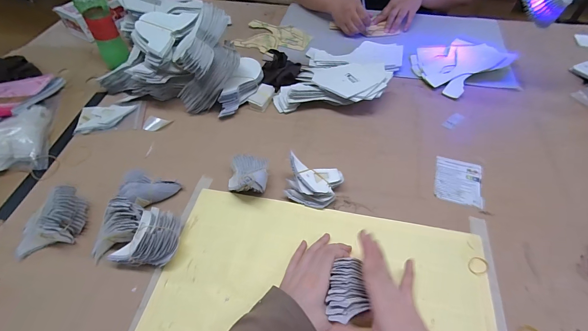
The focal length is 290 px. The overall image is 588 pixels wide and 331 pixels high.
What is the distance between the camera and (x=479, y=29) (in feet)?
2.376

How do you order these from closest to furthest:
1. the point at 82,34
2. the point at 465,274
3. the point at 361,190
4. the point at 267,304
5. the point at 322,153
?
the point at 267,304
the point at 465,274
the point at 361,190
the point at 322,153
the point at 82,34

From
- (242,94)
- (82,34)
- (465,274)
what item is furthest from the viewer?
(82,34)

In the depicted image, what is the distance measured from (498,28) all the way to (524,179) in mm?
468

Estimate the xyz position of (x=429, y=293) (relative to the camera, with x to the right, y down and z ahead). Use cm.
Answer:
(17.8, 16.9, 38.2)

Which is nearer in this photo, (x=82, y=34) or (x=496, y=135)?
(x=496, y=135)

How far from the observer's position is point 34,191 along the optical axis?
0.502m

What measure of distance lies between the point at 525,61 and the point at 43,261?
39.30 inches

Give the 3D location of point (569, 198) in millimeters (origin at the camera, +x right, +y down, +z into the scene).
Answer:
(431, 52, 452)

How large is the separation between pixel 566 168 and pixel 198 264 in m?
0.615

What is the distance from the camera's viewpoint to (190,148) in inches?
21.66

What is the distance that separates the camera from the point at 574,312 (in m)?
0.363

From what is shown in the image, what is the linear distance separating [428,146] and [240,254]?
37.5cm

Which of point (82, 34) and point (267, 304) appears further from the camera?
point (82, 34)

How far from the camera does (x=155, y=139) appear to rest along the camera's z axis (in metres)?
0.569

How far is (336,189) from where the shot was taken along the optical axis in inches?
19.04

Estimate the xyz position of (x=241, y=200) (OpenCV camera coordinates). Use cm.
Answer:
(-8.7, 5.8, 47.9)

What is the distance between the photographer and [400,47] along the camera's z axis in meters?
0.682

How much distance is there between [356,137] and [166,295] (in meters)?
0.403

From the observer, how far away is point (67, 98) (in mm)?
634

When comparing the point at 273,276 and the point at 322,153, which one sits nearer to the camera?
the point at 273,276

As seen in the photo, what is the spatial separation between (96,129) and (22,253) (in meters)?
0.254

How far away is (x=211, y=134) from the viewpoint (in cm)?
56.7
